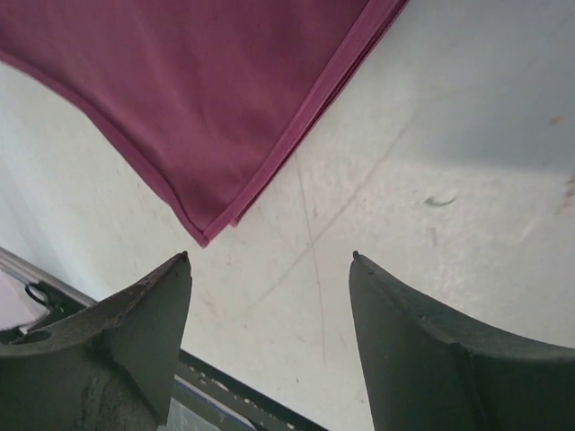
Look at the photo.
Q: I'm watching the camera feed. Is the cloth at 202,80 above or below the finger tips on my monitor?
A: above
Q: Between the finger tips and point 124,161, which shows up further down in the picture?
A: the finger tips
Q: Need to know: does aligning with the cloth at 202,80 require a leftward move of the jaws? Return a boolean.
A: true
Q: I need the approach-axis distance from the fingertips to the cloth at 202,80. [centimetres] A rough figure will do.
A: approximately 10 centimetres
